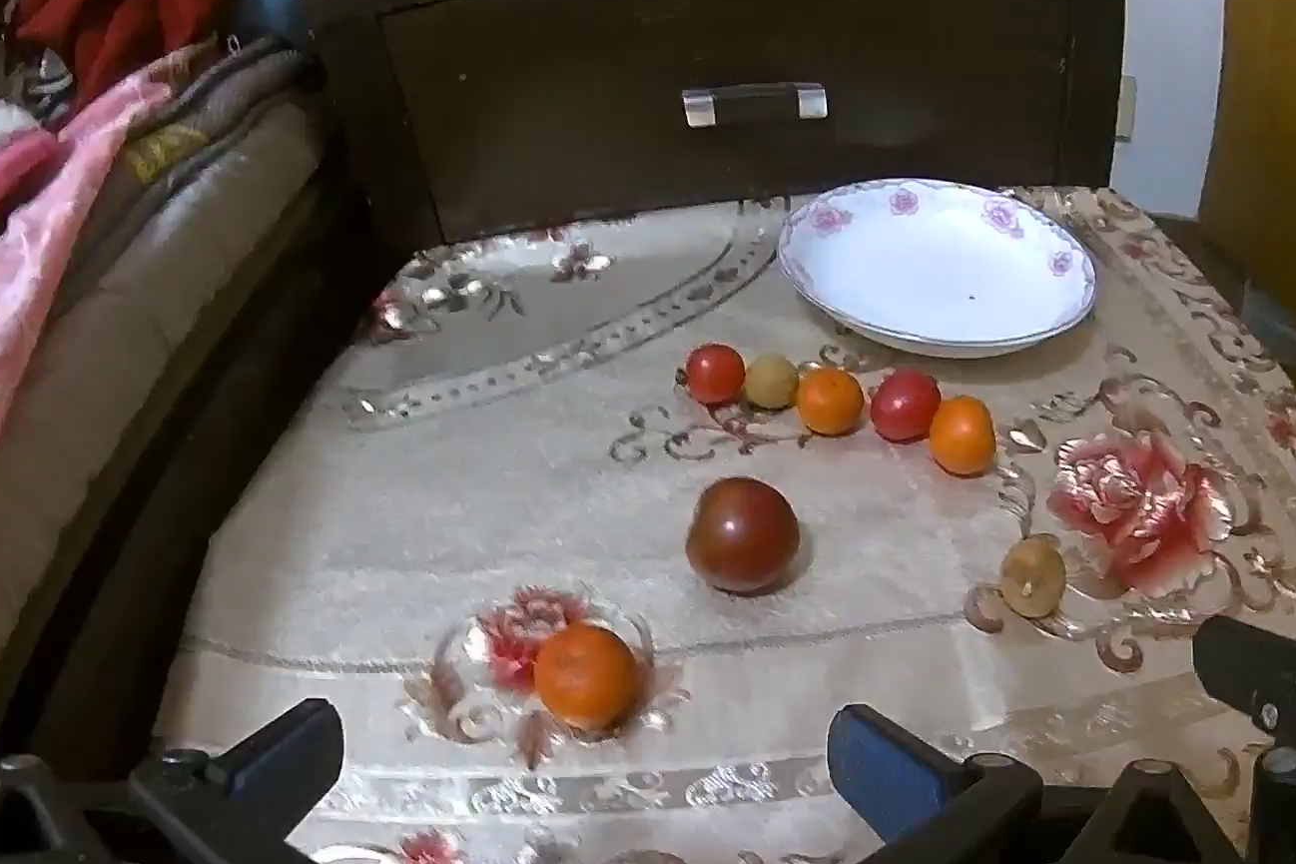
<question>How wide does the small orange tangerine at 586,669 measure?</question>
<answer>roughly 3.6 centimeters</answer>
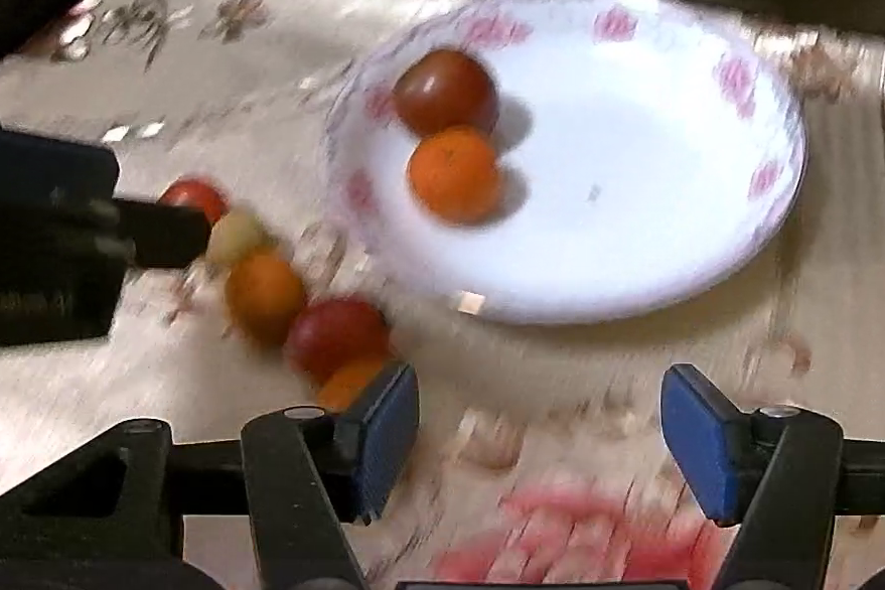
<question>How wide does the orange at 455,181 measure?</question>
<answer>roughly 3.1 centimeters</answer>
